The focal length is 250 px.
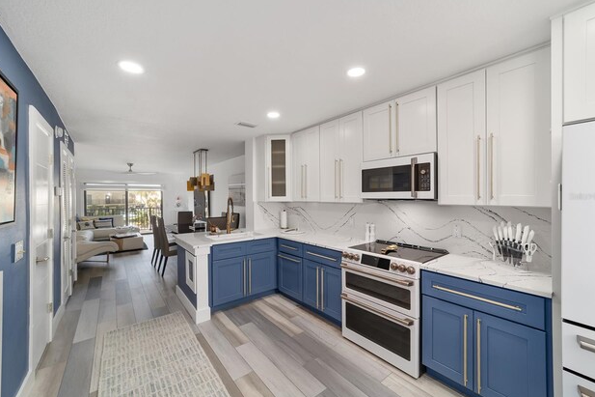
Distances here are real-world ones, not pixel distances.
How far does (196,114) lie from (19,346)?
2.50 metres

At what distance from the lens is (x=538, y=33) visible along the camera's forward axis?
1592 mm

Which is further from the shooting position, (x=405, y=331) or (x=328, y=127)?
(x=328, y=127)

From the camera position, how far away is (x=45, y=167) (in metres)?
2.42

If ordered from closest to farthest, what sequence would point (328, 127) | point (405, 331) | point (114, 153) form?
point (405, 331) < point (328, 127) < point (114, 153)

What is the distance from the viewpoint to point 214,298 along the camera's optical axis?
315 cm

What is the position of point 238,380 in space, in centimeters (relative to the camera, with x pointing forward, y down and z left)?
(207, 148, 48)

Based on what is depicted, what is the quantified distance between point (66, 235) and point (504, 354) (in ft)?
16.1

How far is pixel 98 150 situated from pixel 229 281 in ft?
14.1

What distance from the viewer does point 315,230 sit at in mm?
3907

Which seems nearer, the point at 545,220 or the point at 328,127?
the point at 545,220

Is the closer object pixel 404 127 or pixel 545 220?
pixel 545 220

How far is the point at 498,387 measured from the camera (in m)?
1.68

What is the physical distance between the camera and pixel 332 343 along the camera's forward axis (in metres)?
2.56

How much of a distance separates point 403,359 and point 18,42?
11.8ft

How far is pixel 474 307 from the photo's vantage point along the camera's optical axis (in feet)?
5.81

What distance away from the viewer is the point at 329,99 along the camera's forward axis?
2.63m

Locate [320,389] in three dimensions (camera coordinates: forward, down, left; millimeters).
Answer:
(1968, 1475, -178)

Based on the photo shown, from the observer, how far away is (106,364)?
2258 mm

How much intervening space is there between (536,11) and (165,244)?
539cm

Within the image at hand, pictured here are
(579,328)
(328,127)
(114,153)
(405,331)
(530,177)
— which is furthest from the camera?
(114,153)

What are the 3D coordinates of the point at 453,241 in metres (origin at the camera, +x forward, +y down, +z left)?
(2.41, 0.40, -1.48)

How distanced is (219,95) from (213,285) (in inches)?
87.5
